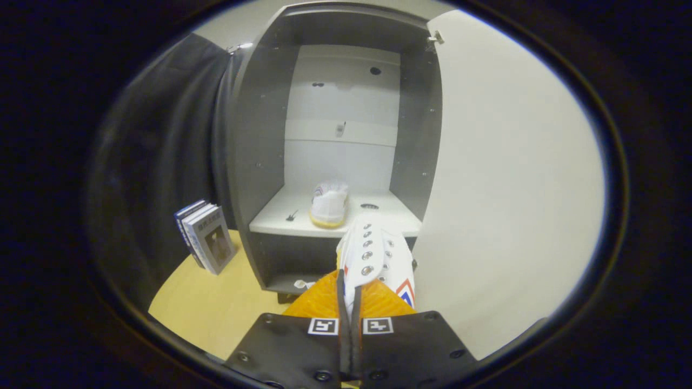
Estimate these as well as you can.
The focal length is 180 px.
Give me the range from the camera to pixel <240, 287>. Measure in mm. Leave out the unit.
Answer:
428
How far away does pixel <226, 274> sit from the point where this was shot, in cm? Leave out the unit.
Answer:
46.4
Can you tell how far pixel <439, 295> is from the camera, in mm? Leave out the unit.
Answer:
249
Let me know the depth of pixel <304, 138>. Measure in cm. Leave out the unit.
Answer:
49.3
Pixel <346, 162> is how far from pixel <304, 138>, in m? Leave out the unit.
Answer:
0.158
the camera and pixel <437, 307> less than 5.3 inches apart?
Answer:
no
